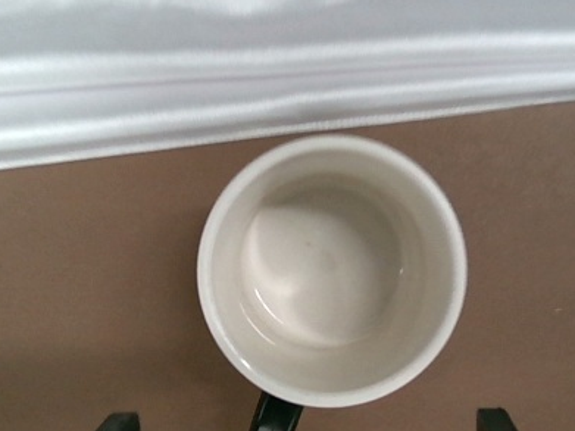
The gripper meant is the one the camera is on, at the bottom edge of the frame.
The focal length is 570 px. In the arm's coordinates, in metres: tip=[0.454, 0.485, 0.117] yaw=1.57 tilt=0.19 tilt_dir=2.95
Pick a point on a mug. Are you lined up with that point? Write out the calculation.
Mug: pixel (331, 271)
Spot straight below the gripper: (316, 353)
Offset right in the picture ≈ 0.008 m
Offset up in the picture ≈ 0.038 m
Picture right, in the arm's axes = (cos(yaw), sin(yaw)) = (cos(1.57), sin(1.57)) = (0.001, 1.000)
Picture up, in the arm's axes = (-sin(yaw), cos(yaw)) = (-1.000, 0.001)
Move = offset right · picture right + offset up · picture up = 0.008 · (0.001, 1.000) + 0.038 · (-1.000, 0.001) = (-0.038, 0.008) m
Goal = tip + move = (0.454, 0.485) + (-0.038, 0.008) = (0.416, 0.493) m
Distance to move = √((-0.038)² + 0.008²) = 0.039 m
Lined up (within 0.02 m)? 0.039 ≥ 0.02, so no
